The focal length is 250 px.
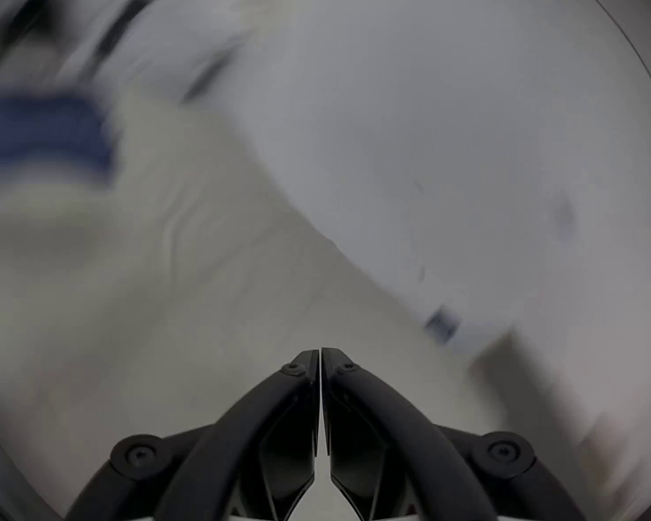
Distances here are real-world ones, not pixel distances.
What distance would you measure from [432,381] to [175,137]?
1.234 metres

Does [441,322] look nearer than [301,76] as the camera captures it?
No

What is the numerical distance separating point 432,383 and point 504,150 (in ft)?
3.507

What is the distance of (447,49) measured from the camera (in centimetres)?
82.4

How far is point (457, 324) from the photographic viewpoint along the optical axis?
1229 millimetres

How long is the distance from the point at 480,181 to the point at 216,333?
1196 millimetres

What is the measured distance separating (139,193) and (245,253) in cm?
29.8

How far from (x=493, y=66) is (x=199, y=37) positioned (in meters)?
1.435

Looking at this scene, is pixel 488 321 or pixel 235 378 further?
pixel 488 321

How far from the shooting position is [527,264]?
3.447 feet

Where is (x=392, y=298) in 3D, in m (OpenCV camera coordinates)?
(0.331, 0.193, 1.217)

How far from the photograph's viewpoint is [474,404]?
0.838m

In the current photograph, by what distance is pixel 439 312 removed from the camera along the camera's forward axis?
4.040 ft

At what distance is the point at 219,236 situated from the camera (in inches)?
22.79

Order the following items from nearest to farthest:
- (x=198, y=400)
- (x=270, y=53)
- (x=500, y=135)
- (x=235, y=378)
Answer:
(x=198, y=400) → (x=235, y=378) → (x=500, y=135) → (x=270, y=53)

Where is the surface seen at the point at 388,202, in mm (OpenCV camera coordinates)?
(292, -268, 1123)

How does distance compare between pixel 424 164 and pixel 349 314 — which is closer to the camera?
pixel 349 314

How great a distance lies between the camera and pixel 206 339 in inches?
15.03

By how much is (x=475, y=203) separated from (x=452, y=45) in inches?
31.37

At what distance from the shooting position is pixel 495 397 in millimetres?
838

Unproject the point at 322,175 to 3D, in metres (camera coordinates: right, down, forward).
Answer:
(-0.015, -0.402, 1.150)

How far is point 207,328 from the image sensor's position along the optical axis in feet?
1.302

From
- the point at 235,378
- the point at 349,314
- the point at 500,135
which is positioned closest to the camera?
the point at 235,378
